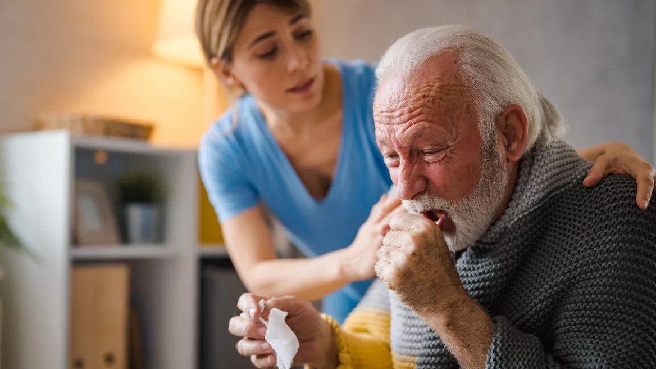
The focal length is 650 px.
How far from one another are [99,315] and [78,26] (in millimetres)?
1317

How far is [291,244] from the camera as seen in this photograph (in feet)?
10.2

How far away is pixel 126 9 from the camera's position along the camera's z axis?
3.16m

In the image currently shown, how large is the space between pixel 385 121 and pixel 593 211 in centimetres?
37

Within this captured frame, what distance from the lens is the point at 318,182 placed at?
1.83 meters

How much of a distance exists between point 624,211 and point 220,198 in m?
1.04

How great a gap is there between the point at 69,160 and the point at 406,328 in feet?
5.28

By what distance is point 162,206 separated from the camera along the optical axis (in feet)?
9.37

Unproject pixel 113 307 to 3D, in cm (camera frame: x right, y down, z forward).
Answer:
(-85, 49, 255)

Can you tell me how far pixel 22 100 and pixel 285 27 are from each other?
5.37ft

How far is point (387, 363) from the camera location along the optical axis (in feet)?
4.23

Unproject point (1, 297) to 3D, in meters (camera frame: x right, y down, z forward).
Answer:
(-1.27, 0.44, 2.52)

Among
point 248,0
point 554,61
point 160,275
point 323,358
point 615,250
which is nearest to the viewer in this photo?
point 615,250

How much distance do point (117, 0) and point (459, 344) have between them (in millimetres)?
2691

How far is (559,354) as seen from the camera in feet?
3.32

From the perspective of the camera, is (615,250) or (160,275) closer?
(615,250)

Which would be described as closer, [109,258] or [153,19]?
[109,258]

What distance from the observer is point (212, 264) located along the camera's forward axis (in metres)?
2.99

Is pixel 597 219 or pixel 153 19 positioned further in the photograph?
pixel 153 19

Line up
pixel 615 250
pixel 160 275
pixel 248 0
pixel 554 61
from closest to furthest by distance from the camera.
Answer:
pixel 615 250, pixel 248 0, pixel 554 61, pixel 160 275

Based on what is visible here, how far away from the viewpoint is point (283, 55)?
1.56 m

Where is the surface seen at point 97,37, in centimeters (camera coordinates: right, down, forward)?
(-108, -69, 303)

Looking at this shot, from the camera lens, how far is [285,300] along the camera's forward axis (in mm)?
1214
